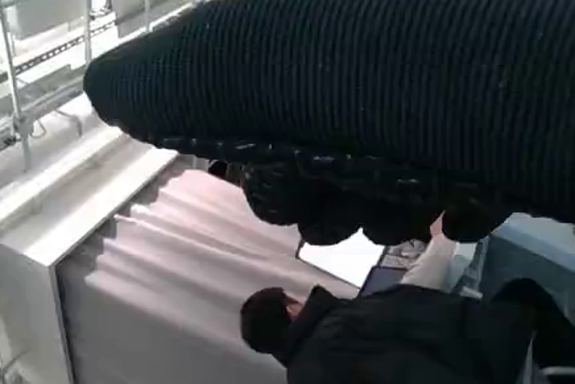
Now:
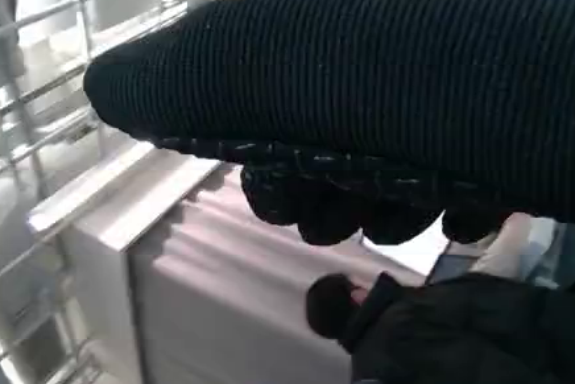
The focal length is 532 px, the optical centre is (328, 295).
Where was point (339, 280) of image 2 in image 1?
[275, 294]
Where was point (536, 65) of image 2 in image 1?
on the gripper
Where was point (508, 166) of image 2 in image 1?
on the gripper
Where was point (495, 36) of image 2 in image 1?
on the gripper
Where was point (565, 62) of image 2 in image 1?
on the gripper
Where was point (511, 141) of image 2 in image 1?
on the gripper
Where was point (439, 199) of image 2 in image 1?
on the gripper
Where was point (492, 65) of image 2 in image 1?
on the gripper
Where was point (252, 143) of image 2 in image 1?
on the gripper
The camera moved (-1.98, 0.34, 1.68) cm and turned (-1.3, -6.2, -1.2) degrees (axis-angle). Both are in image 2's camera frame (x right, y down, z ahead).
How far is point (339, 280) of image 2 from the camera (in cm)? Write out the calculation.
Match in image 1: (275, 294)
Lens distortion: small
Corrected for the turn = (275, 294) rotated by (1.3, 6.2, 1.2) degrees = (333, 281)
Shift in x = 333 - 339 = -6 px, too small to triangulate
Depth by eye ~ 136.1 cm
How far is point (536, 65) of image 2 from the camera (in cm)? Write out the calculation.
Match in image 1: it moves with the camera, so can't triangulate
Depth by eye ~ 6.4 cm
